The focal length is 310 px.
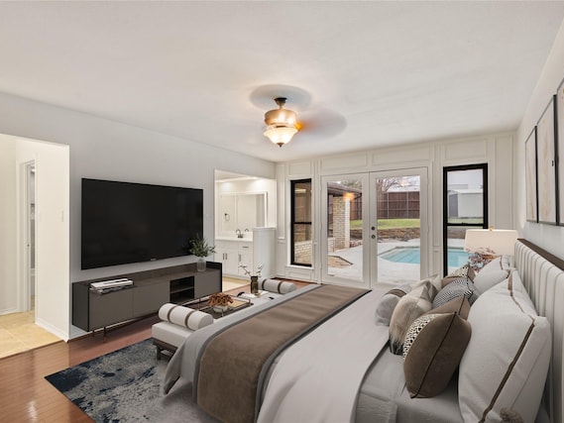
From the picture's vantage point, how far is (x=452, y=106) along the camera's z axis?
3278 mm

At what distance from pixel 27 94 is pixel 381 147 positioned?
183 inches

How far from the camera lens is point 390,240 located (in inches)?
205

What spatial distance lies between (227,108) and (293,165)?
10.5 ft

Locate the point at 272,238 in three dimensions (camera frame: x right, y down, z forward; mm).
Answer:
(-217, 574, 6540)

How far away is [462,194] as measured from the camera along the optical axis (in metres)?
4.66

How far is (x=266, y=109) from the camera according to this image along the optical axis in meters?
3.25

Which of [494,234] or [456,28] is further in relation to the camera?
[494,234]

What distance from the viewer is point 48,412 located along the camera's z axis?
6.86 ft

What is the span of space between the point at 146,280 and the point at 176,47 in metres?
2.85

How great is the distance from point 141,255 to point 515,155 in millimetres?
5138

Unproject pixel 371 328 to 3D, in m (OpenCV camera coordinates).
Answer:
(0.61, 0.80, 2.11)

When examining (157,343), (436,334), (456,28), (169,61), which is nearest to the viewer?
(436,334)

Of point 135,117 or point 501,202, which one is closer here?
point 135,117

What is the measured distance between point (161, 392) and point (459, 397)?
6.58 feet

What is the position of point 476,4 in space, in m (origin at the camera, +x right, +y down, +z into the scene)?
(1.07, -1.14, 1.70)

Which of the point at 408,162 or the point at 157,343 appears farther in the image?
the point at 408,162

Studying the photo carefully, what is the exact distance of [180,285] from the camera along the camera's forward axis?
4.24 metres

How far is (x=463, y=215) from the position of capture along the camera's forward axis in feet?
15.2

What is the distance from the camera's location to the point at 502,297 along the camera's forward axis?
1.51 m

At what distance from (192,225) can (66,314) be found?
1.87 metres

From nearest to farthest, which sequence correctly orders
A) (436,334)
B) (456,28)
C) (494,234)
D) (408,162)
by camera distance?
(436,334), (456,28), (494,234), (408,162)

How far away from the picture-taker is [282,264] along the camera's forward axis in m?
6.55
